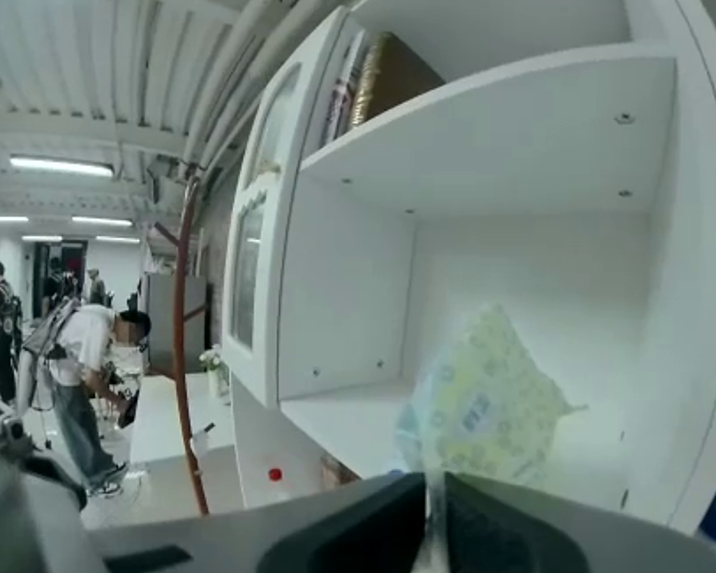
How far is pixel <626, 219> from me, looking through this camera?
22.4cm.

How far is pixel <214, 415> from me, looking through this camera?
134.9cm.

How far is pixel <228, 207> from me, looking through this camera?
226.6cm.

